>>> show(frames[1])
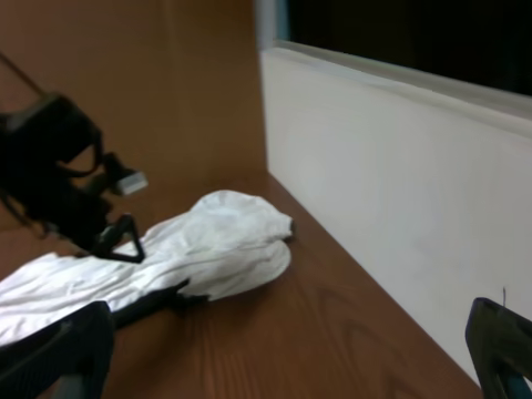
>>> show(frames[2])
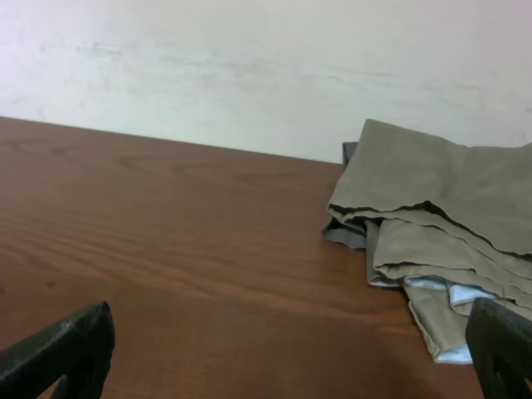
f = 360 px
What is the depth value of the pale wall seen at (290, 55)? 55.1 centimeters
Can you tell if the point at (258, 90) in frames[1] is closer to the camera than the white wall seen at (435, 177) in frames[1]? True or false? false
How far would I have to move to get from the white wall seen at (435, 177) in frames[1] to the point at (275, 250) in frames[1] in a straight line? 37.2 centimeters
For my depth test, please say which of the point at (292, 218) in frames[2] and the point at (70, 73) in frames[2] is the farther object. the point at (70, 73) in frames[2]
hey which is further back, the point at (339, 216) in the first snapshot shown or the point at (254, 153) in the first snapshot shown the point at (254, 153) in the first snapshot shown
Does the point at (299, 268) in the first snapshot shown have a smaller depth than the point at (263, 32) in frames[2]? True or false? false
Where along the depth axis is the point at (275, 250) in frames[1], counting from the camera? 74.7 centimeters
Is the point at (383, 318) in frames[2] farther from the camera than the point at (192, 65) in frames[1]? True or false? false
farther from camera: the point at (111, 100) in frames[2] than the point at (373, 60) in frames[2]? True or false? true
